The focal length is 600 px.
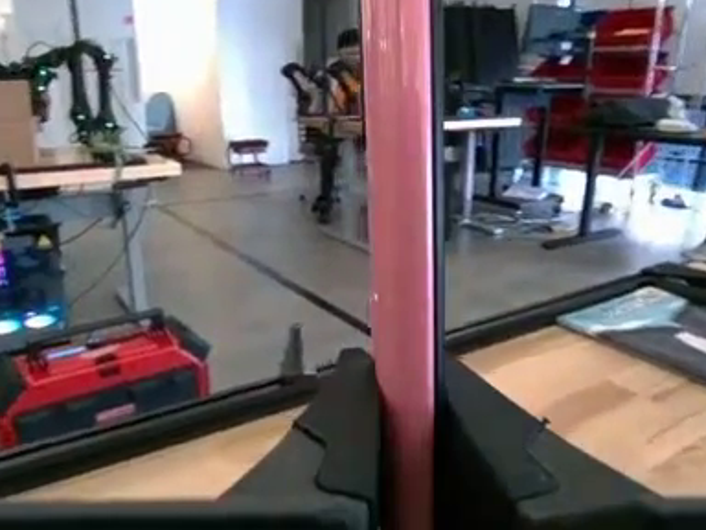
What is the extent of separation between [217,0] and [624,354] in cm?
591.9

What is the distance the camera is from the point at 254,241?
416.7 cm

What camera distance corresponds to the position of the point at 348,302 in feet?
10.145

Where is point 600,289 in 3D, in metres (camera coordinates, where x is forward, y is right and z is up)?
(0.659, 0.274, -0.028)

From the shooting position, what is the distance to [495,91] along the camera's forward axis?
4.515m

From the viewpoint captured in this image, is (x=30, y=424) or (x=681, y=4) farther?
(x=681, y=4)

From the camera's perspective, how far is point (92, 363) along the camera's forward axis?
1455 mm

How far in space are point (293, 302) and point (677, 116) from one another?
2.456 meters

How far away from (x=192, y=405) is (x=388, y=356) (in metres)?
0.364

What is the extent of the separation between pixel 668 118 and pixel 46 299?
11.135 ft

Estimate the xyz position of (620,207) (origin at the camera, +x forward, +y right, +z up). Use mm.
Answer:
(4708, 2109, 455)

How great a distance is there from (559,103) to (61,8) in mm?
3892

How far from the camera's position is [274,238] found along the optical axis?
427.7 cm

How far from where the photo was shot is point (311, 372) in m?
0.449

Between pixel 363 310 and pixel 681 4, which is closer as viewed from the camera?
pixel 363 310

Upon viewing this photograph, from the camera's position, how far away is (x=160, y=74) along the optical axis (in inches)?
224.79

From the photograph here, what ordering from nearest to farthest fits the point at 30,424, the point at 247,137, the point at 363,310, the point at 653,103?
the point at 30,424 → the point at 363,310 → the point at 653,103 → the point at 247,137

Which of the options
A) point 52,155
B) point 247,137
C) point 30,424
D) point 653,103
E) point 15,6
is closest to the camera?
point 30,424

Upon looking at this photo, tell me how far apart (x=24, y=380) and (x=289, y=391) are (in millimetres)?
1196

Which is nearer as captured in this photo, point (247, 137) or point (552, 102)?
point (552, 102)

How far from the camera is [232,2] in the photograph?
18.631ft

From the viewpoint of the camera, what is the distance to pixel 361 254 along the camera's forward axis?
389.4 centimetres

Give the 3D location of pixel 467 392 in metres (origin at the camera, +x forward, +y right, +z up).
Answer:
(0.086, 0.017, -0.019)
